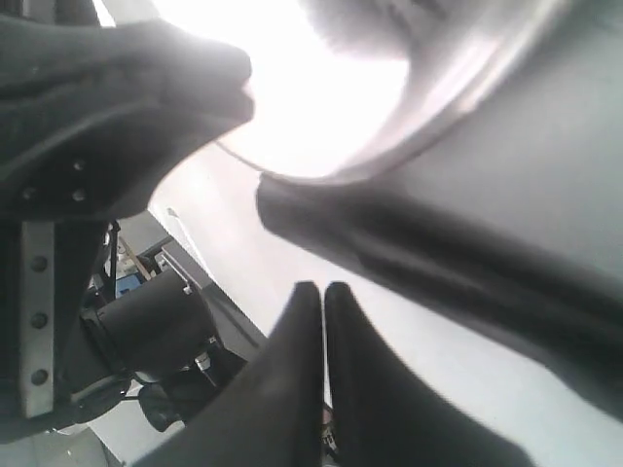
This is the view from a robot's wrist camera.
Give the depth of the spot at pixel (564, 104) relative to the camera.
3.2 inches
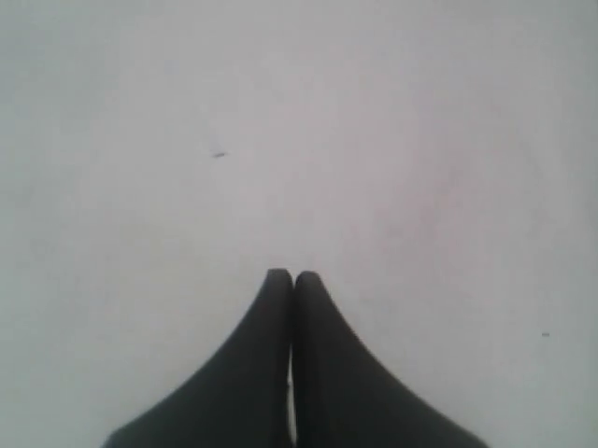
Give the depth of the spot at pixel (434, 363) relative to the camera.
9.6 inches
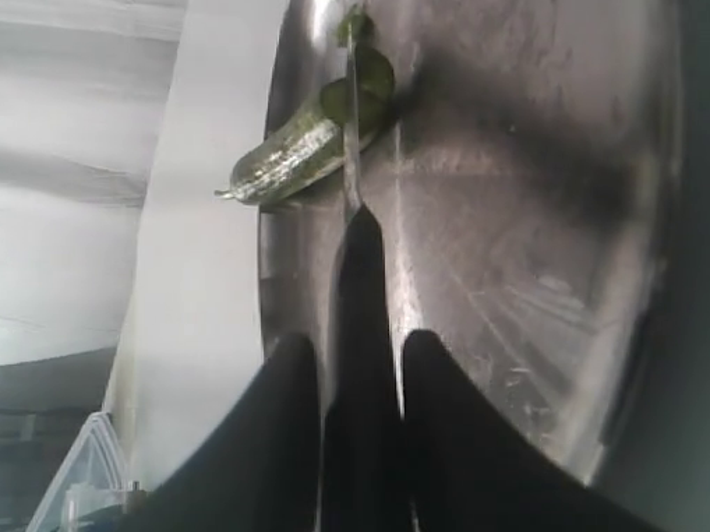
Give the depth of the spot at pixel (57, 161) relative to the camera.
44.2 inches
